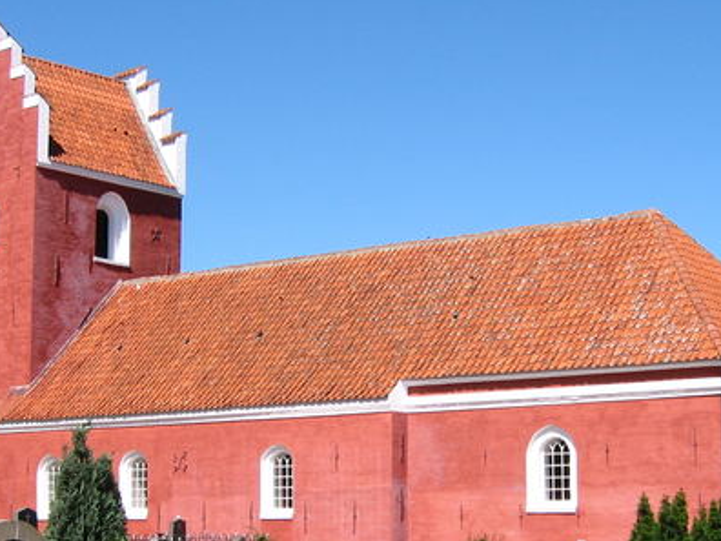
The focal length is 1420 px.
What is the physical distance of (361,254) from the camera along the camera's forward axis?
32588mm

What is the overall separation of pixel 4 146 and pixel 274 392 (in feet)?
34.1

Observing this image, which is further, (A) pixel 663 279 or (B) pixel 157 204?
(B) pixel 157 204

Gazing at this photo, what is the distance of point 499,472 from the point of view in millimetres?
26329

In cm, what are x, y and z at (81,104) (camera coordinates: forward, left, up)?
(3643, 709, 419)

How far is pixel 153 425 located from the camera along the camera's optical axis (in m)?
30.9

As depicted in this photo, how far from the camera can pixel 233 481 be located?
29526 mm

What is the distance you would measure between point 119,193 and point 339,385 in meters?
10.3

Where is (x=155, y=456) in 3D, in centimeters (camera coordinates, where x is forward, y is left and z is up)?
(3083, 448, -406)

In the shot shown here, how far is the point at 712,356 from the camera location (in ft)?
78.2

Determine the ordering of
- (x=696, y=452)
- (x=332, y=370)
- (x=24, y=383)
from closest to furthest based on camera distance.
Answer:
(x=696, y=452) → (x=332, y=370) → (x=24, y=383)

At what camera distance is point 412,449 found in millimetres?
27523

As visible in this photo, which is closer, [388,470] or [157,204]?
[388,470]

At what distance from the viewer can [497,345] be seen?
27054 millimetres

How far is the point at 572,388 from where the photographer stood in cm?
2548

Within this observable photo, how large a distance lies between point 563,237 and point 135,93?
46.4ft

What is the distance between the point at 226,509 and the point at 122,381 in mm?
4531

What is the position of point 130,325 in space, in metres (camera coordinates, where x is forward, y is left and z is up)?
(34.20, 5.55, -1.32)

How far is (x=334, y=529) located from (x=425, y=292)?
542cm

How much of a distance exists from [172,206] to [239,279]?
4.30m

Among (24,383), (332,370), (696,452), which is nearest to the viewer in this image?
(696,452)

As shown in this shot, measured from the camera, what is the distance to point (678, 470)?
24.2 metres
